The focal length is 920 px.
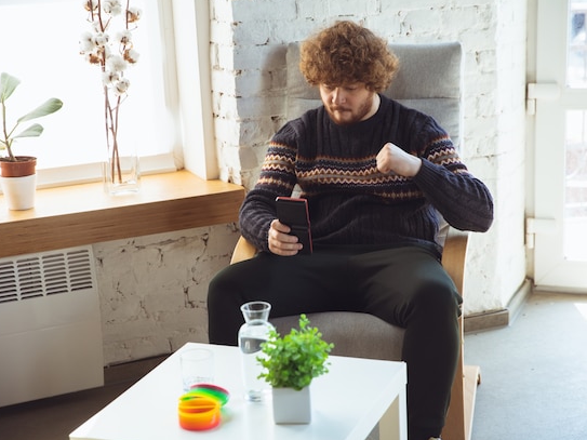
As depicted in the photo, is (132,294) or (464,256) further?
(132,294)

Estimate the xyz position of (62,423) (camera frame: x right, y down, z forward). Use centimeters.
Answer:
(-67, 59, 268)

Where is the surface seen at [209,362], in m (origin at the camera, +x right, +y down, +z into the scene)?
(-0.16, 0.28, 1.79)

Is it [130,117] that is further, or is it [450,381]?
[130,117]

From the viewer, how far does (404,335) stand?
2155 millimetres

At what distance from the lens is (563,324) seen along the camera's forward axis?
3.19m

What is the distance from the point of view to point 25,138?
291 centimetres

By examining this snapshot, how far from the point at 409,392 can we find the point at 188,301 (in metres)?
1.07

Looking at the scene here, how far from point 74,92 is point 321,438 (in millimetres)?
1714

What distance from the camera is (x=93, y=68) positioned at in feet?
9.66

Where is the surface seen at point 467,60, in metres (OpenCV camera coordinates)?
(0.56, -0.52, 2.97)

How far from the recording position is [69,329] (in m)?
2.73

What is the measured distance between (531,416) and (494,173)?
34.3 inches

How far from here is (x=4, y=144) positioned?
272cm

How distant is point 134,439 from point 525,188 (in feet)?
7.11

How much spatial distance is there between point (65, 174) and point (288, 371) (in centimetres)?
160

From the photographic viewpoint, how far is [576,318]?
3.24 meters

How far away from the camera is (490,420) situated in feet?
8.38

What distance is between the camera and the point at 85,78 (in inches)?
116

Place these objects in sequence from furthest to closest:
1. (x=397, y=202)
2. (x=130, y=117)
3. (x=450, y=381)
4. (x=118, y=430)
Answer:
(x=130, y=117), (x=397, y=202), (x=450, y=381), (x=118, y=430)

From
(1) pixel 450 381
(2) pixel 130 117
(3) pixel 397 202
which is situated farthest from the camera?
(2) pixel 130 117

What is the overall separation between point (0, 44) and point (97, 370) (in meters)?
1.03
